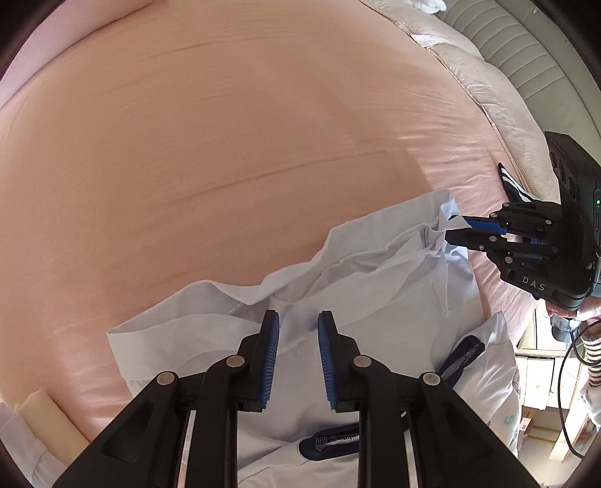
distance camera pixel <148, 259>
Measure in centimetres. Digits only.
15.1
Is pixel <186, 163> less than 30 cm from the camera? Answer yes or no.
yes
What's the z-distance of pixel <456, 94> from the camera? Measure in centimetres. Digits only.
32.3
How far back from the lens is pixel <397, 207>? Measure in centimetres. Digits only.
20.2
